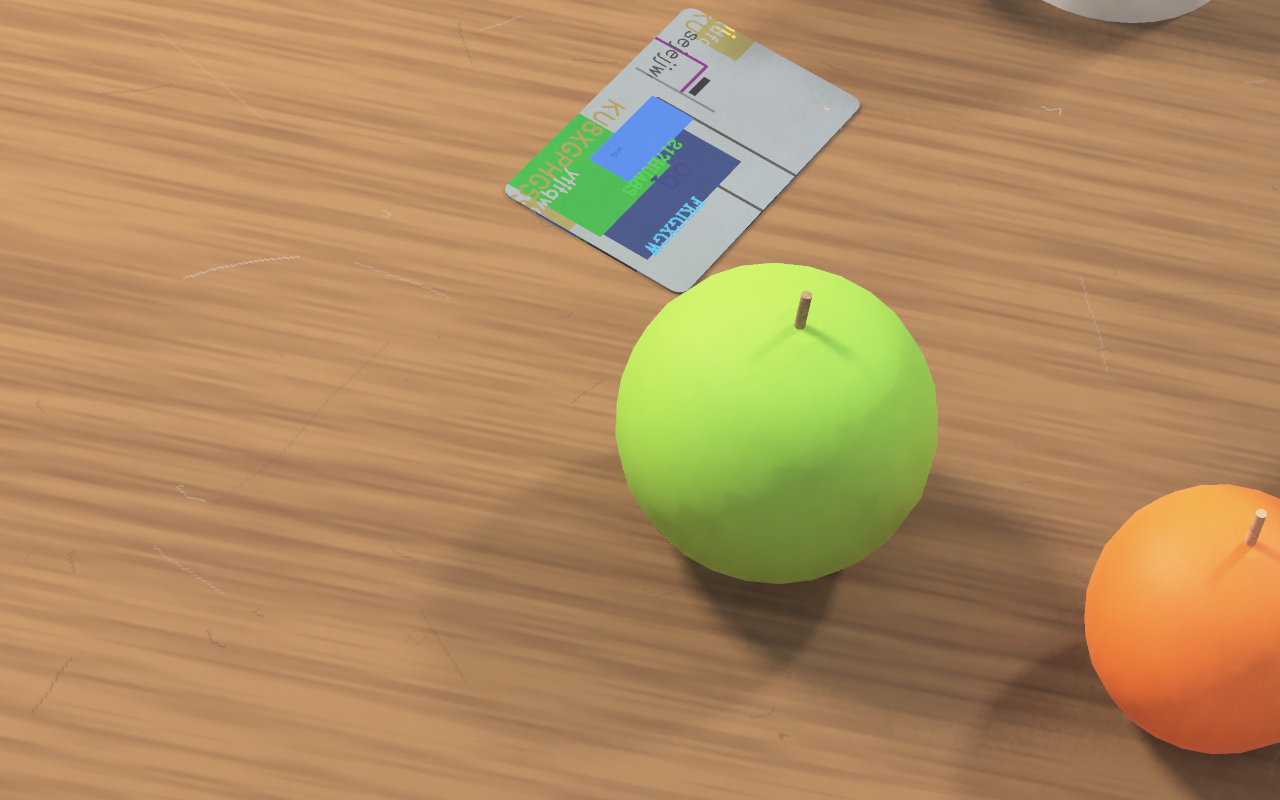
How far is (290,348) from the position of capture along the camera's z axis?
0.95m

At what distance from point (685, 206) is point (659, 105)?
3.5cm

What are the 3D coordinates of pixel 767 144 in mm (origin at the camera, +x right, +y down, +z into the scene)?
(32, -64, 1010)

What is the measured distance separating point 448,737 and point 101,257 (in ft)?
0.52

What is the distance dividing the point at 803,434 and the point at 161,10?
0.24 m

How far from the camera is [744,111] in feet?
3.33

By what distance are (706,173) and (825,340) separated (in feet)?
0.43

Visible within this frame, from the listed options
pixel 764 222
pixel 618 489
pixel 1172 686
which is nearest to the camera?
pixel 1172 686

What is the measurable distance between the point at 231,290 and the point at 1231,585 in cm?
25.2

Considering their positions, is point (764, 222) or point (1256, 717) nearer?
point (1256, 717)

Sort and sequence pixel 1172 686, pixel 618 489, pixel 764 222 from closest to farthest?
pixel 1172 686, pixel 618 489, pixel 764 222

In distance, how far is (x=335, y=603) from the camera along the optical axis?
0.90 metres

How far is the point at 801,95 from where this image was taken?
40.25 inches

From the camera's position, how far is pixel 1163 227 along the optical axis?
3.311ft

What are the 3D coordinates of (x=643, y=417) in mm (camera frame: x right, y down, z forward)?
(1, 4, 886)

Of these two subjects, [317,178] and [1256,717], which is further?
[317,178]

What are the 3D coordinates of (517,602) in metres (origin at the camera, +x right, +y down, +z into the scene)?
(-0.028, 0.046, 0.907)

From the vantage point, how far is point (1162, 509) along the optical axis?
0.89m

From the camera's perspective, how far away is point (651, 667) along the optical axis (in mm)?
900

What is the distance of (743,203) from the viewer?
995mm

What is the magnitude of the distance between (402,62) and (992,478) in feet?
0.62

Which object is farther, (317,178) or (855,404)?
(317,178)

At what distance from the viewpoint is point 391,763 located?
875 mm
